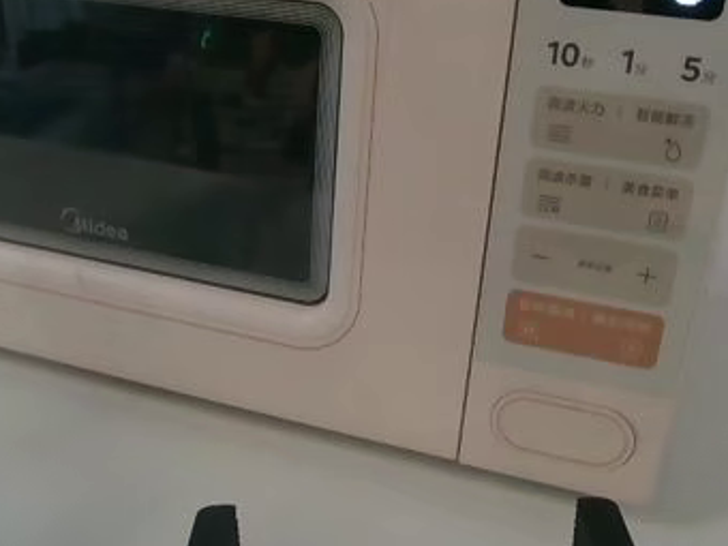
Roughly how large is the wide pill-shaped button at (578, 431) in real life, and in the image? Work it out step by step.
Physical size ≈ 5.6 cm
Opposite edges: (494, 415), (634, 443)
Apparent size = √((634 - 494)² + (443 - 415)²) = 143 px
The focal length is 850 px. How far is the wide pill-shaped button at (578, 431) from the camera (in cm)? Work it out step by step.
Depth = focal length × physical size / apparent size = 850 × 5.6 / 143 = 33.3 cm
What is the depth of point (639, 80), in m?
0.29
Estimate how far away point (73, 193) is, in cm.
38.0
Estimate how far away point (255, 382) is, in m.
0.38
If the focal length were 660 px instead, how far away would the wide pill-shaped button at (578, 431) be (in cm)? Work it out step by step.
Depth = focal length × physical size / apparent size = 660 × 5.6 / 143 = 25.8 cm
